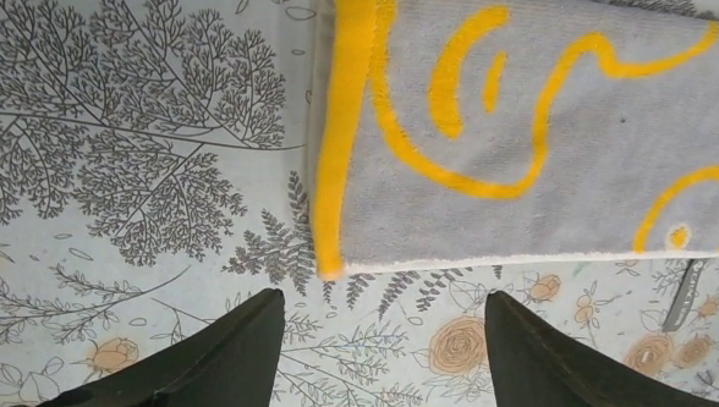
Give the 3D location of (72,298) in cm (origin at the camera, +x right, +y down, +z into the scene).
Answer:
(-11.8, 4.0, 22.2)

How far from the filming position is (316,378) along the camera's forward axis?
271 millimetres

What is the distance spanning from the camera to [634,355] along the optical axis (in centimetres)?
33.1

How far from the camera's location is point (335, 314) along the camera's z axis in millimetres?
258

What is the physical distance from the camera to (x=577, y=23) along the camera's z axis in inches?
8.56

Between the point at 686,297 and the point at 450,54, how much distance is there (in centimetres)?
23.9

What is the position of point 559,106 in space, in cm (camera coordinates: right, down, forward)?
(9.0, -4.3, 23.4)

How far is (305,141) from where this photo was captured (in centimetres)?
22.1

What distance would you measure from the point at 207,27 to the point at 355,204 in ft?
0.29

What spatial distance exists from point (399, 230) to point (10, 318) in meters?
0.17

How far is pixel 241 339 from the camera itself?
0.11 meters

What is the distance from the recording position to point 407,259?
9.68 inches

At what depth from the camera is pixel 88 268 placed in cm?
21.9

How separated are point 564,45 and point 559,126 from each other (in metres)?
0.04

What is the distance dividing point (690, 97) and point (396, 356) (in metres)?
0.20

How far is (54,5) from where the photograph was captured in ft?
0.60

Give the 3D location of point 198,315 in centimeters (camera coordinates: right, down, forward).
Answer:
(-7.2, 5.1, 24.0)

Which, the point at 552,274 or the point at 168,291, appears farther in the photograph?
the point at 552,274

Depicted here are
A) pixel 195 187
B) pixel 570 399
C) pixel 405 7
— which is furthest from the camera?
pixel 195 187

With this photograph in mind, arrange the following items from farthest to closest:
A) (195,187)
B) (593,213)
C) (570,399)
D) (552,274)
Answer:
(552,274)
(593,213)
(195,187)
(570,399)

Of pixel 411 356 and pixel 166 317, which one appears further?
pixel 411 356

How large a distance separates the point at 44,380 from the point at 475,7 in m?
0.24
